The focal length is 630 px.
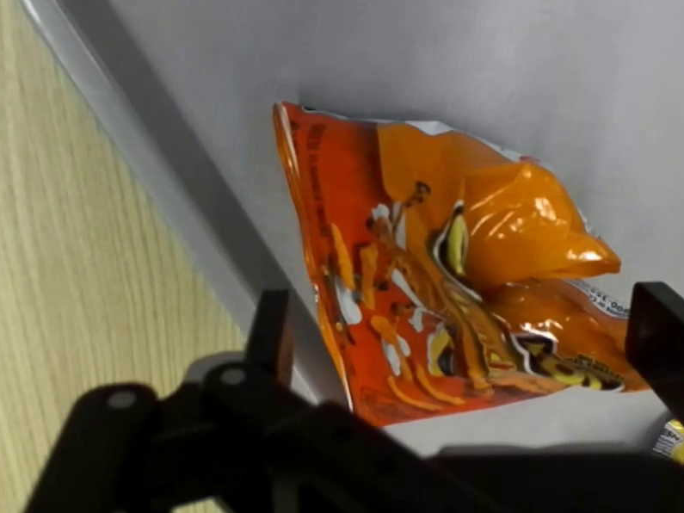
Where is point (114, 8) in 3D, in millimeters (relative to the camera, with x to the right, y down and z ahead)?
(-73, -80, 199)

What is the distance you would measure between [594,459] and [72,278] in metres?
0.197

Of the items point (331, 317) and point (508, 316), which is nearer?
point (508, 316)

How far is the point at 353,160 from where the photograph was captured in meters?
0.183

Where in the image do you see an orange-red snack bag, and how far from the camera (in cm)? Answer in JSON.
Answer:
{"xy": [422, 281], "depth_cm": 17.5}

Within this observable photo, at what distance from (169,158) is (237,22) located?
0.049 meters

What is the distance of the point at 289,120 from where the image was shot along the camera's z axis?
19.6cm

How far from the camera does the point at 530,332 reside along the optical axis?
0.570 feet

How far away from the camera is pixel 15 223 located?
0.225 meters

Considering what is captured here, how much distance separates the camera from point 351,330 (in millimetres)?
203

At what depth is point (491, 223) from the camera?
0.163m

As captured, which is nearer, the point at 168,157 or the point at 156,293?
the point at 168,157

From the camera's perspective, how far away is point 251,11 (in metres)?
0.201

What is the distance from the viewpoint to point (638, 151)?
0.217 meters

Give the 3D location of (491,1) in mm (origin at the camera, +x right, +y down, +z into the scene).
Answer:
(48, -82, 201)

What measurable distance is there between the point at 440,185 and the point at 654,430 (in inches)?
6.27

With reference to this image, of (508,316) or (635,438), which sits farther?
(635,438)

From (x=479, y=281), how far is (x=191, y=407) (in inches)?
3.41
